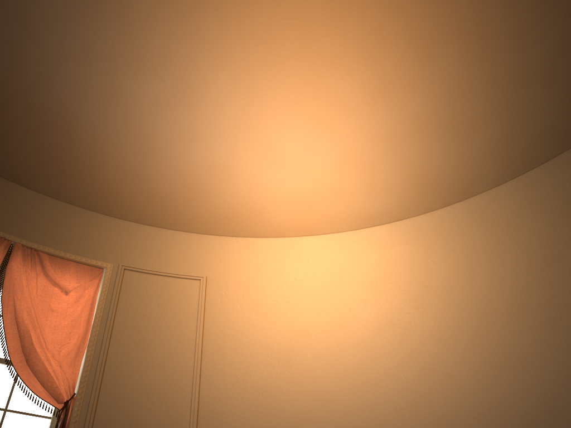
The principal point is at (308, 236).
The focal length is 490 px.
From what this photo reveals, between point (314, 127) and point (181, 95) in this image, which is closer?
point (181, 95)

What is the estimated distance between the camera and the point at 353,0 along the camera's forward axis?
305 centimetres

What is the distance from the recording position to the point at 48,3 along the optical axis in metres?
2.91

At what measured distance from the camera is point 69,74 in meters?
3.25

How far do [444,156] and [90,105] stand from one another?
2.71 metres

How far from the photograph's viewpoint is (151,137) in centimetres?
368

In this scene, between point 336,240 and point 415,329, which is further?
point 336,240

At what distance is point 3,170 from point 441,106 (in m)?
3.37

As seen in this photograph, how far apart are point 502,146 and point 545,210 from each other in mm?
622

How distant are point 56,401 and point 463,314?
2909mm

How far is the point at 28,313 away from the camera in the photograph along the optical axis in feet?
11.0

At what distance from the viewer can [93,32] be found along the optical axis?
3.06 meters

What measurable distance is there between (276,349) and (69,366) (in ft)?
4.77

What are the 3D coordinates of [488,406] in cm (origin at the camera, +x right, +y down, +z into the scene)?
(122, 115, 335)

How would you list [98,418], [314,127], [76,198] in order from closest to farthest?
[98,418]
[314,127]
[76,198]

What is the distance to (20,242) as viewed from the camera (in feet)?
11.9

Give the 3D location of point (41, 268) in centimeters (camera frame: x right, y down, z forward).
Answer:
(-197, 23, 364)

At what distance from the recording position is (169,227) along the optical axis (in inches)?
173

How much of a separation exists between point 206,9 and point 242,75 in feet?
1.59

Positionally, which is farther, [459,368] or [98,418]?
[459,368]

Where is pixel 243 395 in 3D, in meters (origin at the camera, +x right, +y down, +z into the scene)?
(-0.47, 1.15, 3.57)

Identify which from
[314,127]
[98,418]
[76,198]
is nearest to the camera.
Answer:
[98,418]

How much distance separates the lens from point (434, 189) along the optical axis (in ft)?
14.2
